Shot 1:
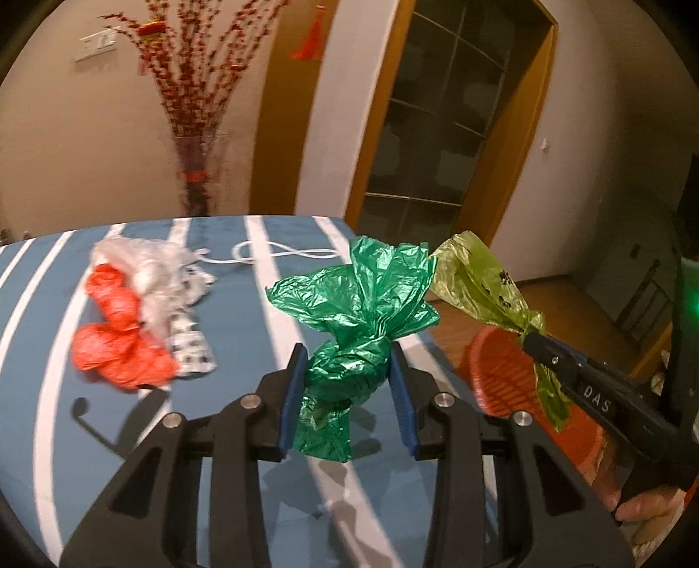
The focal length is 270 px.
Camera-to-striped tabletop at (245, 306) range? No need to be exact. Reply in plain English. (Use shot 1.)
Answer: 11 in or so.
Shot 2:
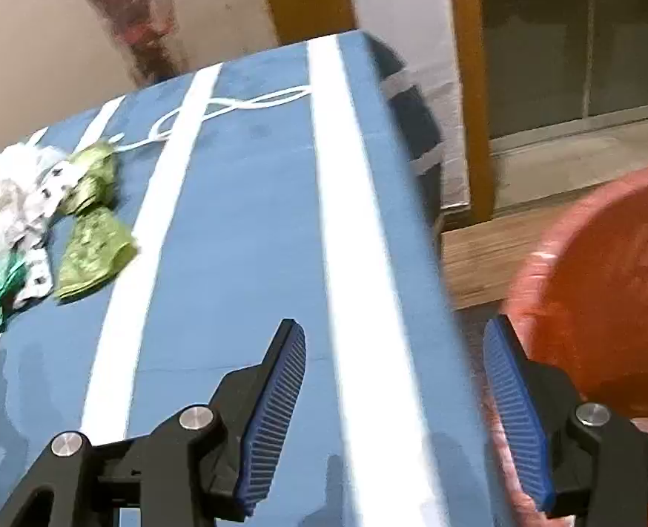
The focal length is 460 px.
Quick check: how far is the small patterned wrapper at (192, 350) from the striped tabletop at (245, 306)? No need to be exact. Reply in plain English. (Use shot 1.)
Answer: Roughly 3 in.
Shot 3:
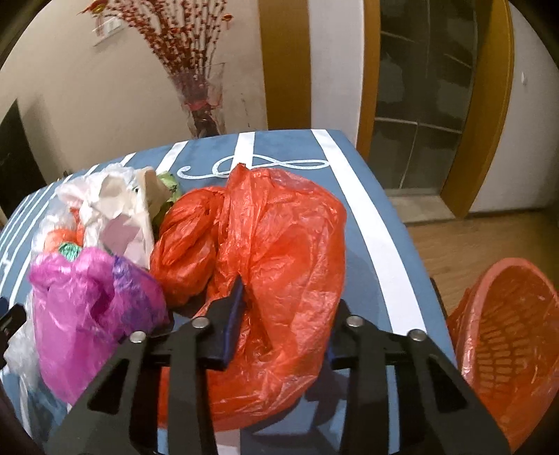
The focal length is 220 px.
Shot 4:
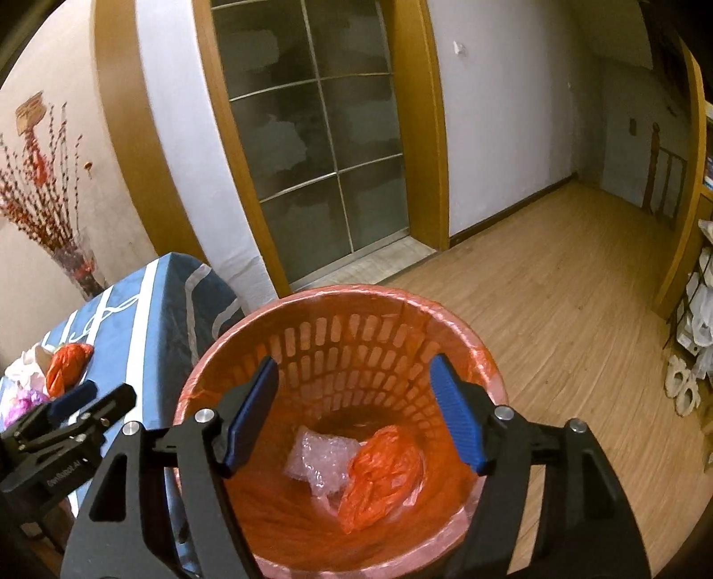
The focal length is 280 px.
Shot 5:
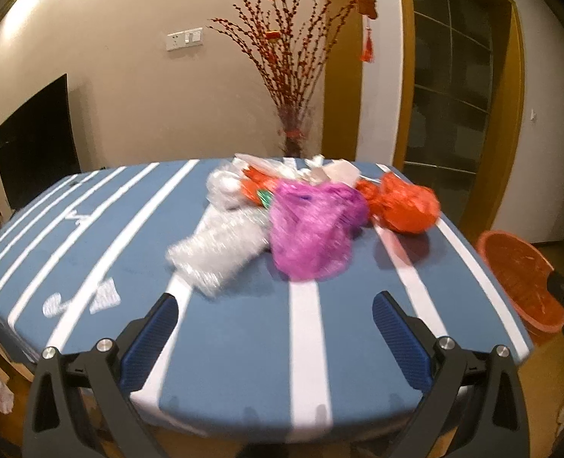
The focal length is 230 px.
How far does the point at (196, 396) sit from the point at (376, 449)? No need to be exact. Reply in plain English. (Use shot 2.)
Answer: Roughly 3 in in a straight line.
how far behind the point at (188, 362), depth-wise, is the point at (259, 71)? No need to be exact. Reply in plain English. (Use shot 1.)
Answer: 14 in behind.
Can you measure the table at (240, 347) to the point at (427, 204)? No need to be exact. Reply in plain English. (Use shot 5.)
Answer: Around 12 in.
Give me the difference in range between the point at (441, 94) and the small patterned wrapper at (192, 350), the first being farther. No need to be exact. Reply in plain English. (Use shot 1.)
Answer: 34 in.
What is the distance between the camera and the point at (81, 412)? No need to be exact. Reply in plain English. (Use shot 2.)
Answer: Maybe 8 in.
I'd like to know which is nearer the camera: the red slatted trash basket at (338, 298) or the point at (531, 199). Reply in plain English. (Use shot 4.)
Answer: The red slatted trash basket at (338, 298), I think.
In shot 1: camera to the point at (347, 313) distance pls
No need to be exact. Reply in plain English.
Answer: About 5 in from the camera.
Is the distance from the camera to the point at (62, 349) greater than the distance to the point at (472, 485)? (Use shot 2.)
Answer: Yep
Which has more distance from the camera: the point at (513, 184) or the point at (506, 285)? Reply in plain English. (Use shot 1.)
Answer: That would be the point at (513, 184).
